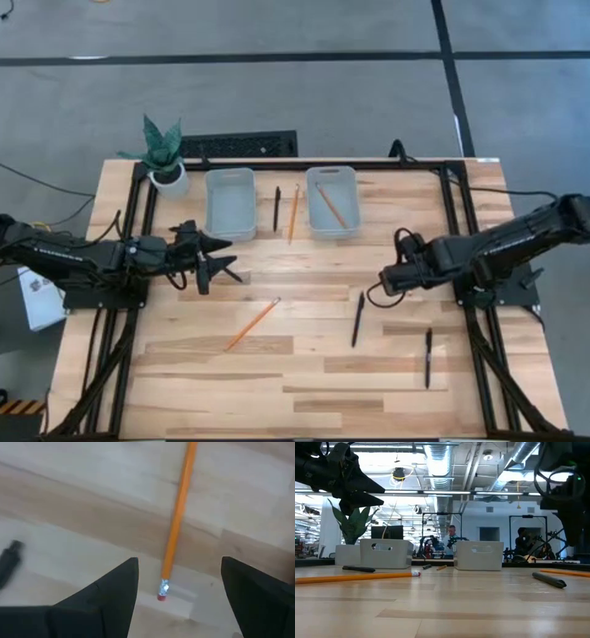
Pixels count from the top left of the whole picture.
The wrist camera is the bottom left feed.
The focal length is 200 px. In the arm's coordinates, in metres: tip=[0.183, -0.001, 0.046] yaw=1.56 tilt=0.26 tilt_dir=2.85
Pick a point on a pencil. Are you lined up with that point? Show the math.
Pencil: pixel (178, 515)
Where the gripper would land: (168, 543)
Error right in the picture ~ 0.009 m
Error up in the picture ~ 0.024 m
Picture right, in the arm's axes = (cos(yaw), sin(yaw)) = (cos(1.56), sin(1.56)) = (0.011, 1.000)
Picture up, in the arm's axes = (-sin(yaw), cos(yaw)) = (-1.000, 0.011)
Move = error right * picture right + error up * picture up = 0.009 * (0.011, 1.000) + 0.024 * (-1.000, 0.011) = (-0.024, 0.009) m
Target = tip + move = (0.183, -0.001) + (-0.024, 0.009) = (0.159, 0.008) m
Distance to move = sqrt((-0.024)**2 + 0.009**2) = 0.026 m
Lined up (within 0.02 m)? 0.026 >= 0.02, so no
